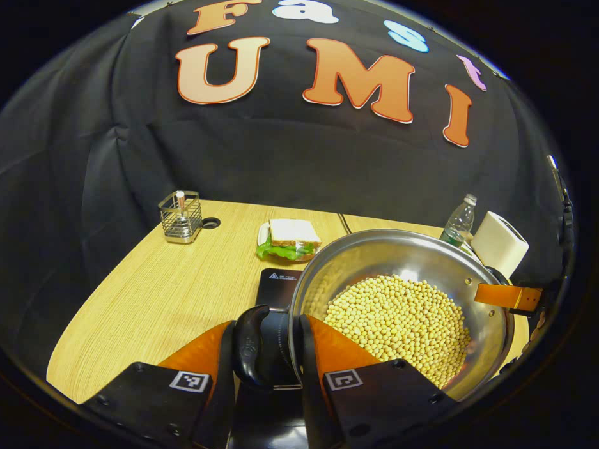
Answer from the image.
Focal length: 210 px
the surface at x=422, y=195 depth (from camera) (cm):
61.2
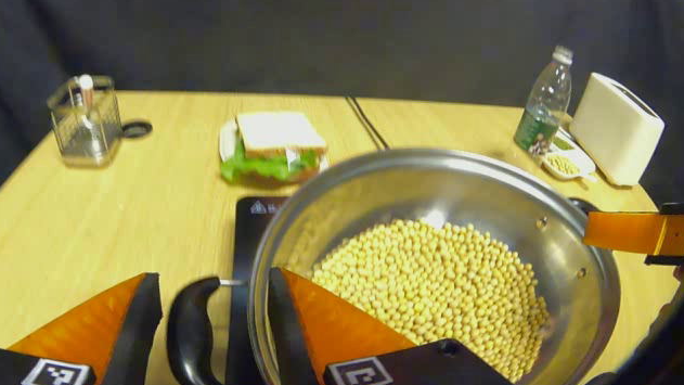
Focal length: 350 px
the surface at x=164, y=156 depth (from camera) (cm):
41.2
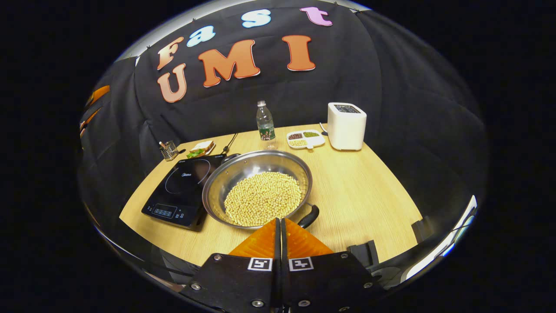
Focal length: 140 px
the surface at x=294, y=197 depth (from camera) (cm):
31.6
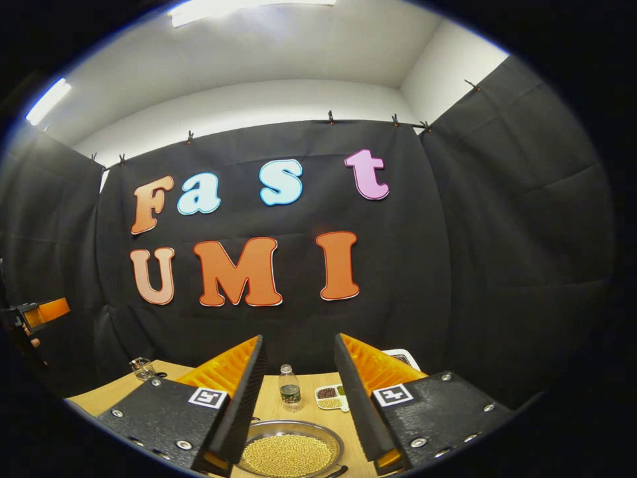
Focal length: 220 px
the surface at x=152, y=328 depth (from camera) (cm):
66.9
